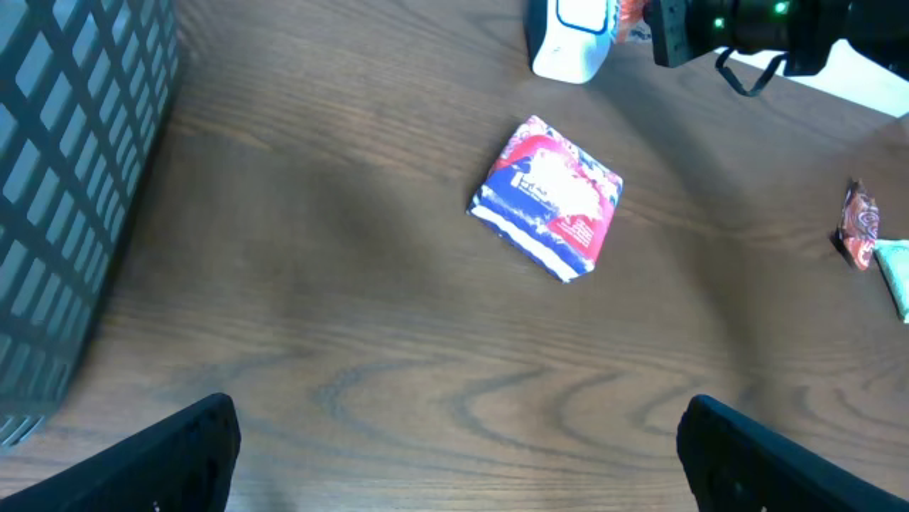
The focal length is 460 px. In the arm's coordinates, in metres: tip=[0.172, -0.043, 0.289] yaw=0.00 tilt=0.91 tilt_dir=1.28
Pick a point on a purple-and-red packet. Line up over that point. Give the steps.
Purple-and-red packet: pixel (547, 194)
Going straight down, the gripper lands at: (319, 443)
Error right in the image ~ 0.190 m
Error up in the image ~ 0.234 m
Image right, in the arm's axes = (cos(yaw), sin(yaw)) = (cos(0.00), sin(0.00)) = (1.000, 0.000)
Image up, in the arm's axes = (-sin(yaw), cos(yaw)) = (0.000, 1.000)
Move = error right * image right + error up * image up = 0.190 * (1.000, 0.000) + 0.234 * (0.000, 1.000) = (0.190, 0.234) m
Goal = tip + move = (0.172, -0.043) + (0.190, 0.234) = (0.362, 0.191) m
Distance to move = sqrt(0.190**2 + 0.234**2) = 0.301 m
Lined up before moving (within 0.02 m)? 0.301 >= 0.02, so no
